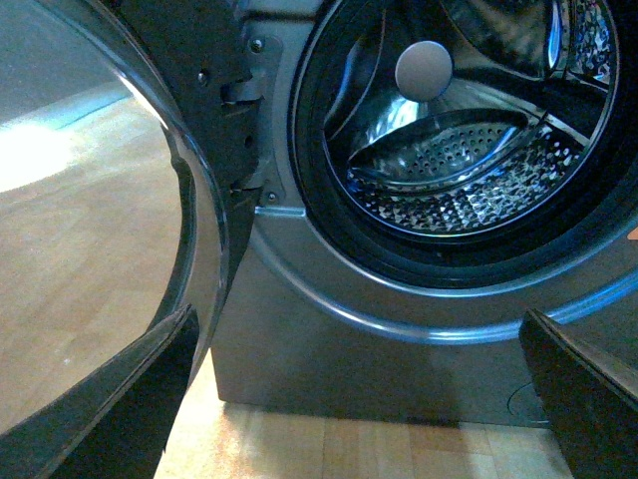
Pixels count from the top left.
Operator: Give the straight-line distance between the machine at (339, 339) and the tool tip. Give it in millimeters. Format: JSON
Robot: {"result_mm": 445}
